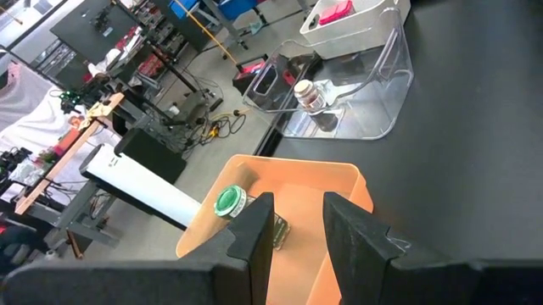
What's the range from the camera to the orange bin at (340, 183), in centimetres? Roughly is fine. Approximately 36 cm.
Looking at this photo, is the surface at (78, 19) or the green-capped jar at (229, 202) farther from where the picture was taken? The surface at (78, 19).
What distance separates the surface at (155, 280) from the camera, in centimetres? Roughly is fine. Approximately 4 cm.
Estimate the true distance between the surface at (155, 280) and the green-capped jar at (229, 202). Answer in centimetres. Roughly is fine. Approximately 31 cm.
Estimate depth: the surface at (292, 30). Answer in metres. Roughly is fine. Approximately 3.23 m.
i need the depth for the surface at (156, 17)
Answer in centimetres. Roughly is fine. Approximately 469 cm.
